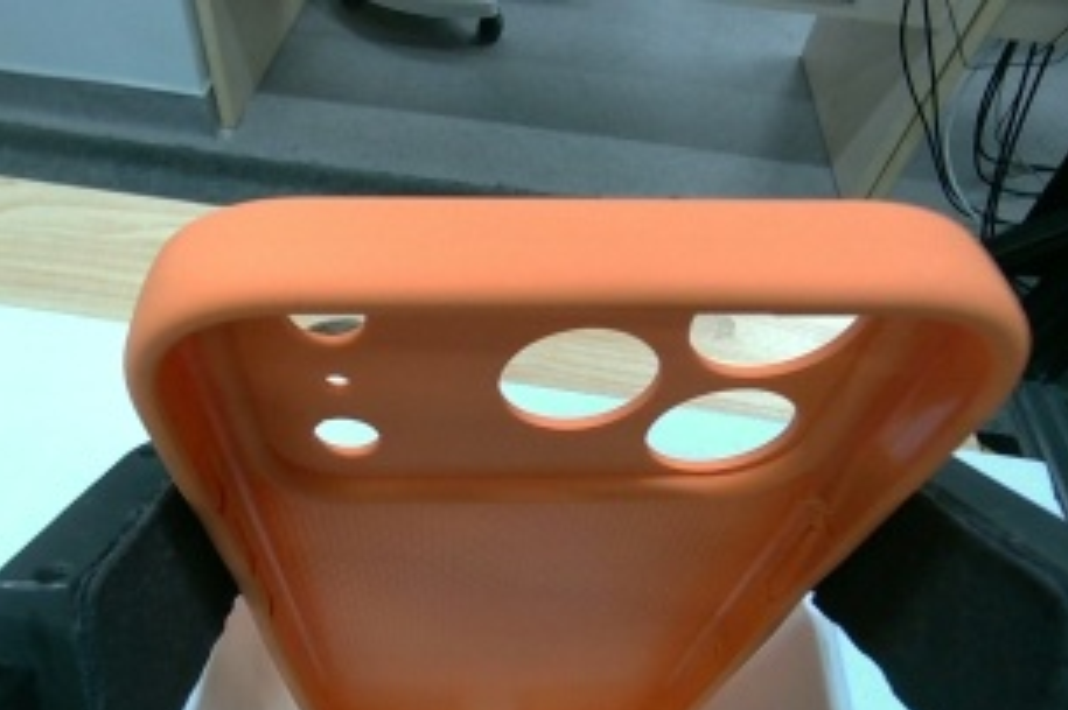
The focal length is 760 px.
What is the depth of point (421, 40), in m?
1.675
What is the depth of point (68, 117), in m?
1.430
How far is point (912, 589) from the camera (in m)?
0.080
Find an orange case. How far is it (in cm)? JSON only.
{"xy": [516, 582], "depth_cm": 9.9}
